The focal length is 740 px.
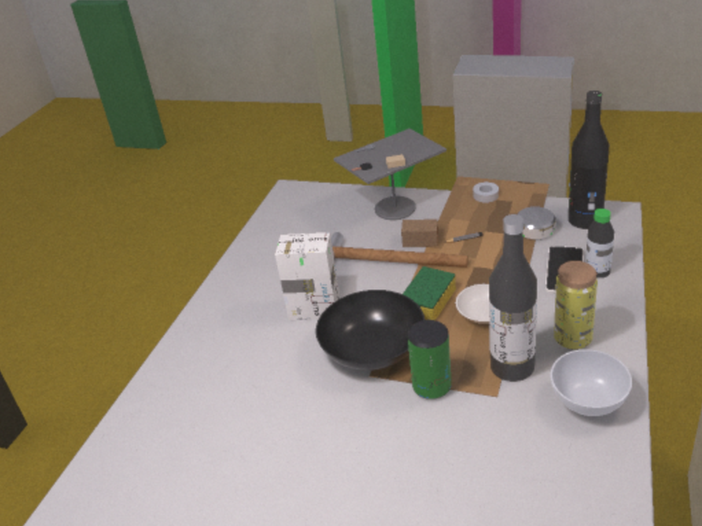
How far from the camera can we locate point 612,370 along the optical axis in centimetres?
119.4

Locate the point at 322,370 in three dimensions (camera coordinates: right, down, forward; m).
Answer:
(-0.049, 0.187, 1.322)

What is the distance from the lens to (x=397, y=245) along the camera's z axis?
1.597 m

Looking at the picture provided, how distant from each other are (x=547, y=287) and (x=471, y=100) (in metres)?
1.528

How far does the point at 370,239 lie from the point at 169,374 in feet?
1.679

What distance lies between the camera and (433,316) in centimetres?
137.1

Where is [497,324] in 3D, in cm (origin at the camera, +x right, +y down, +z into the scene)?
(23.6, 9.9, 118.1)

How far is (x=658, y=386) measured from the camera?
2.377 metres

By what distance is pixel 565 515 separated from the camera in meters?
1.033

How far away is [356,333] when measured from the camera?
1377 mm

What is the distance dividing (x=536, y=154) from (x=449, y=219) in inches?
52.32

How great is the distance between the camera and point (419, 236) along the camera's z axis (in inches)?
61.45

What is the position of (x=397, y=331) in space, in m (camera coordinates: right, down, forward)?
(0.087, 0.125, 1.364)

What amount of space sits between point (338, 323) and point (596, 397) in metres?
0.473

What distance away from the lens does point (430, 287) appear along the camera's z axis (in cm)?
140.2

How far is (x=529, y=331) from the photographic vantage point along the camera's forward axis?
3.876 feet

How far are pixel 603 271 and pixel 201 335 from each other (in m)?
0.783
